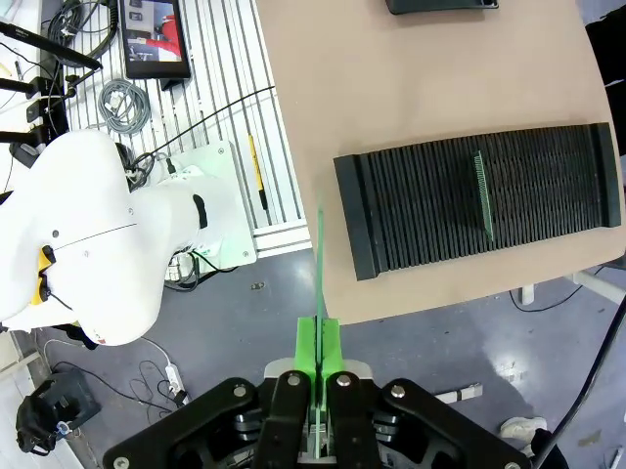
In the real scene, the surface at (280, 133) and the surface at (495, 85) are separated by 0.399 meters, point to point.
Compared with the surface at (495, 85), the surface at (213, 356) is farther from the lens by 1.153 meters.
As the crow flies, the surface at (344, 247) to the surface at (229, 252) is 0.264 meters.
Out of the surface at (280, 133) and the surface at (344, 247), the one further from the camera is the surface at (280, 133).
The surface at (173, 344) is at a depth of 1.643 meters.
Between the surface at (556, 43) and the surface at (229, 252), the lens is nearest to the surface at (556, 43).
